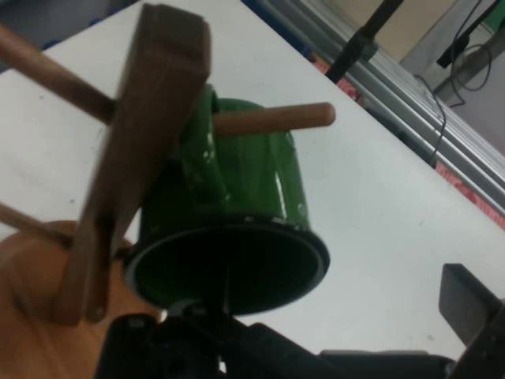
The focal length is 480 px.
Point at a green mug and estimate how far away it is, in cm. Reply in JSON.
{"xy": [225, 217], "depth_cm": 18.3}
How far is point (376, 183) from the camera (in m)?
0.622
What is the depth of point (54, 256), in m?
0.398
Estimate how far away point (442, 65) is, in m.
1.284
